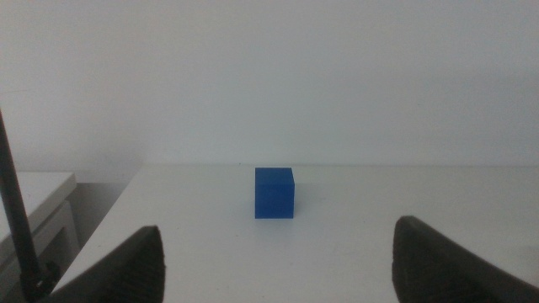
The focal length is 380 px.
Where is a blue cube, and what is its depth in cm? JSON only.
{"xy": [275, 193], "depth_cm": 47.8}
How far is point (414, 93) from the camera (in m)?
0.604
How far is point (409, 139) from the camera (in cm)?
63.4
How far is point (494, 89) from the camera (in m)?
0.600
